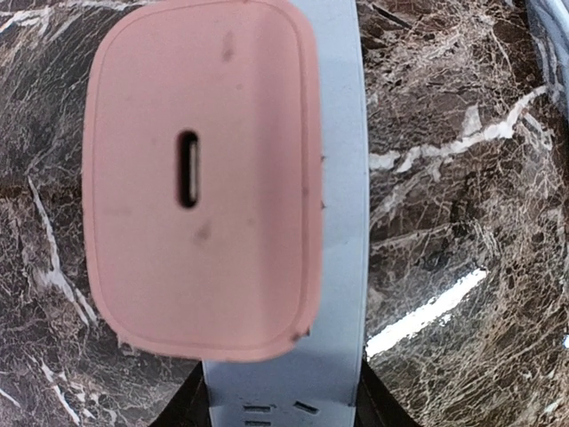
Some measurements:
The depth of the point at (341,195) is 2.8 in.
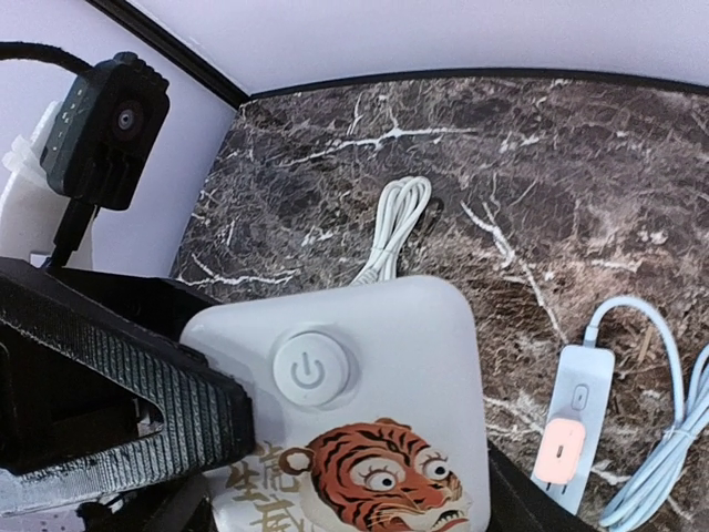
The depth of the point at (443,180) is 15.0 in.
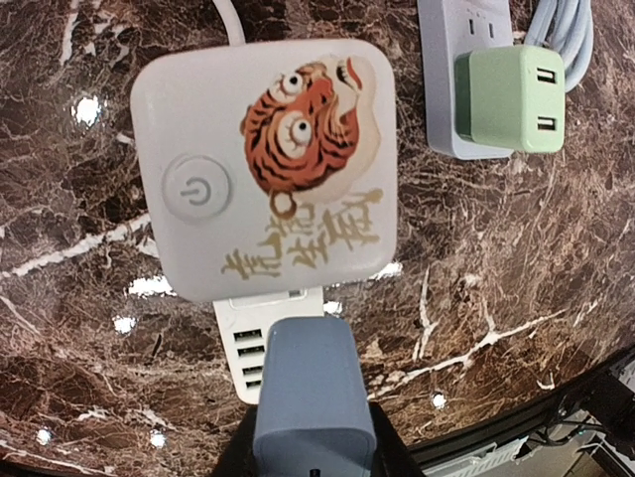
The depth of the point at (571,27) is 4.8 in.
